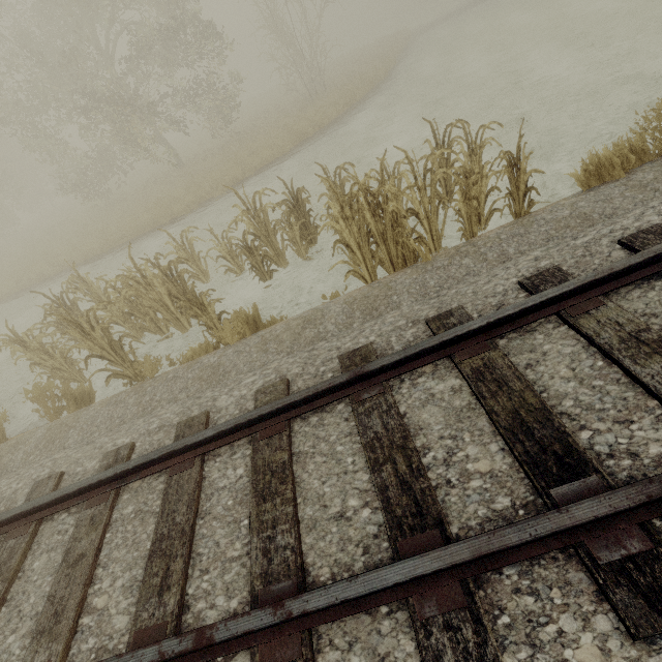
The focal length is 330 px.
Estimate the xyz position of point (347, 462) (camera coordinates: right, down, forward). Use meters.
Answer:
(0.13, 1.08, 2.71)

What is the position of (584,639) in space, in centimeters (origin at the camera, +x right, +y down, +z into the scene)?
(123, 150, 160)

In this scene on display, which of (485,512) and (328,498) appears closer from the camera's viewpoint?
(485,512)

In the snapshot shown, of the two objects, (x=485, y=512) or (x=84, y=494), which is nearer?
(x=485, y=512)

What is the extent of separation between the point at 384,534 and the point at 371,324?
220 centimetres

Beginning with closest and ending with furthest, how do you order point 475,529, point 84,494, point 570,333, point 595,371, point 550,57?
point 475,529, point 595,371, point 570,333, point 84,494, point 550,57

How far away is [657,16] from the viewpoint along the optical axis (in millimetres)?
10312

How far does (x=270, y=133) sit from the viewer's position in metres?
18.8

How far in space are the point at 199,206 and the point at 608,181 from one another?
47.1ft

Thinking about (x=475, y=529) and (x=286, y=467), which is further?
(x=286, y=467)

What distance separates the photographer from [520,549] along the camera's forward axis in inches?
73.2

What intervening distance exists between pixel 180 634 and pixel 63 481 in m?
2.85

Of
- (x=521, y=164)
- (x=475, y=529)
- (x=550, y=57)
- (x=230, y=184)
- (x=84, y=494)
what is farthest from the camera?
(x=230, y=184)

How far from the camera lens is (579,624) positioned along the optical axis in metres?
1.65

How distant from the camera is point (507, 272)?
3592 mm

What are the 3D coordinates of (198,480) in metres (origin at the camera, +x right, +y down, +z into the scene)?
(-1.24, 1.39, 3.08)

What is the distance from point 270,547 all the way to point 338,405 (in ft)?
4.09

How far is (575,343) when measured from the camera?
106 inches

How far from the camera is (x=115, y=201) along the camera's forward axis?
20938mm

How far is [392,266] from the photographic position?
5402mm

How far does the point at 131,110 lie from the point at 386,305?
17.7 metres

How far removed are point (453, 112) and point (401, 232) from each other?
872cm

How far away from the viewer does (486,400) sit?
2.57 metres
